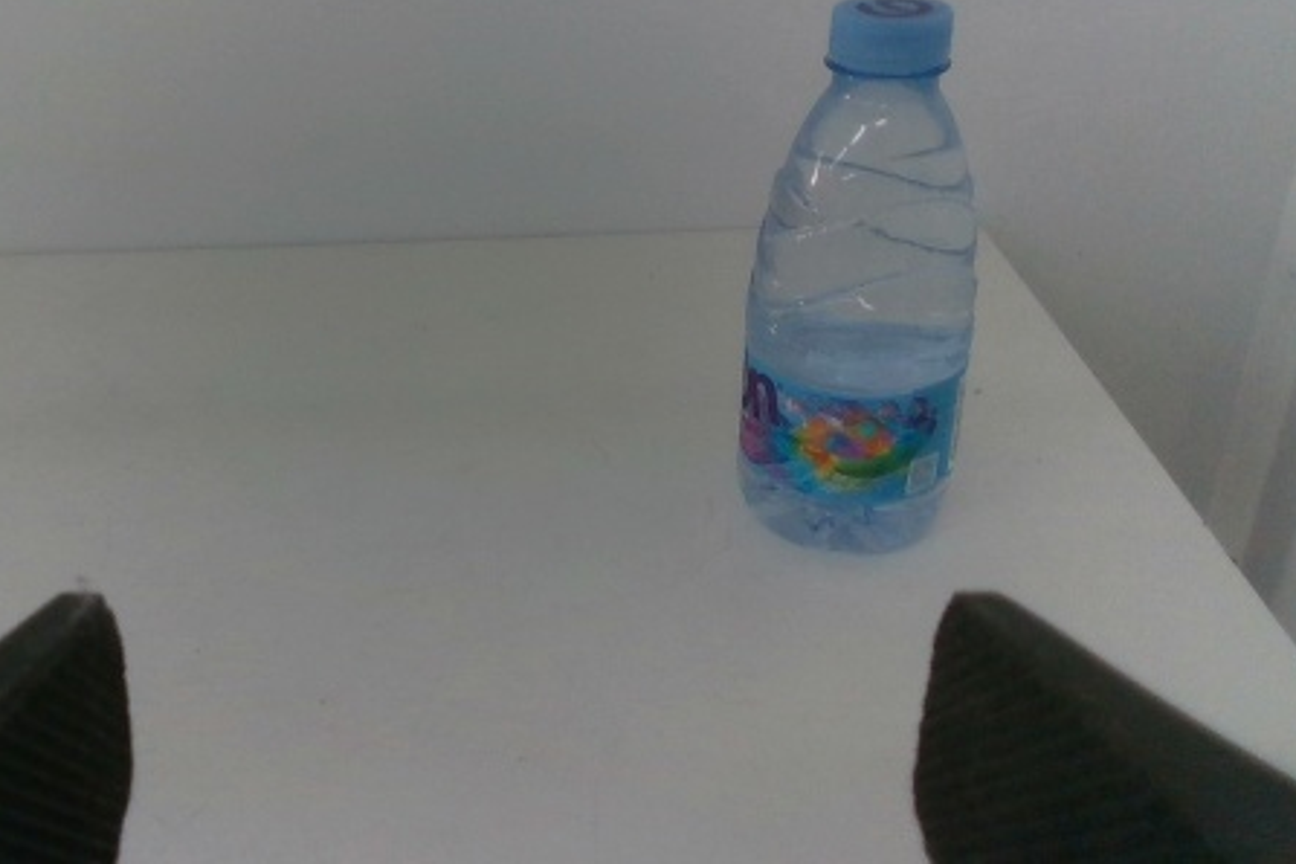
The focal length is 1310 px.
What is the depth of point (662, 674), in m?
0.373
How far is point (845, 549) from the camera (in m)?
0.405
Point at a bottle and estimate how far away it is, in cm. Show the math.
Position in the image: (865, 271)
Opposite edges: (758, 261), (971, 282)
Size in the image = sqrt((971 - 758)^2 + (282 - 261)^2) = 214 px
Physical size: about 5.9 cm
Depth = focal length * physical size / size in the image = 1310 * 5.9 / 214 = 36.1 cm
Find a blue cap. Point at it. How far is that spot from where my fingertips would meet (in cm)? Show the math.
Where the fingertips would meet: at (528, 689), depth: about 11.9 cm
Blue cap: at (891, 27), depth: about 33.3 cm
Forward = object depth - fingertip depth = 33.3 - 11.9 = 21.4 cm
Right of the fingertips: about 10.4 cm
Down from the fingertips: about -11.0 cm
Total distance = sqrt(forward^2 + right^2 + down^2) = sqrt(21.4^2 + 10.4^2 + (-11.0)^2) = 26.2 cm
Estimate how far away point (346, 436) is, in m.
0.490
